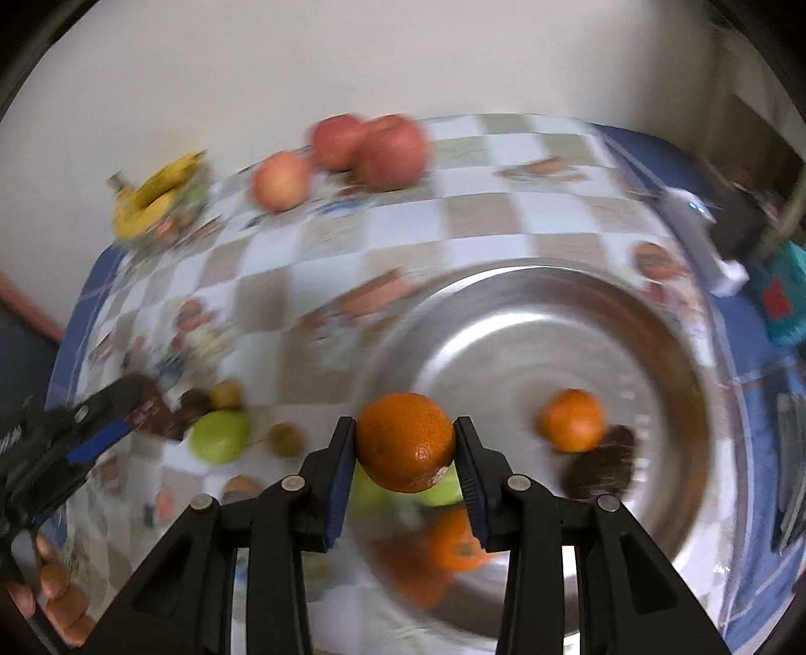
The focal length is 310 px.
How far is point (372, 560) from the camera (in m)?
0.129
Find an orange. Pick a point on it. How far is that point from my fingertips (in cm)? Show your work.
Where the fingertips would meet: at (404, 431), depth ≈ 12.9 cm
Orange: at (406, 441), depth ≈ 9.9 cm
Ahead = object depth − fingertip depth = 9.9 − 12.9 = -3.0 cm
Right of the fingertips ≈ 0.0 cm
Down from the fingertips ≈ -0.5 cm
Distance = √(ahead² + right² + down²) = √((-3.0)² + 0.0² + (-0.5)²) = 3.0 cm
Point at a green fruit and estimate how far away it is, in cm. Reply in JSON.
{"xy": [444, 492], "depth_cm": 14.2}
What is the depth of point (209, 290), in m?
0.276
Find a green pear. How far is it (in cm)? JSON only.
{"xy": [219, 434], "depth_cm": 16.8}
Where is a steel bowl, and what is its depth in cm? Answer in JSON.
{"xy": [529, 323], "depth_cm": 19.6}
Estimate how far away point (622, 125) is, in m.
0.286
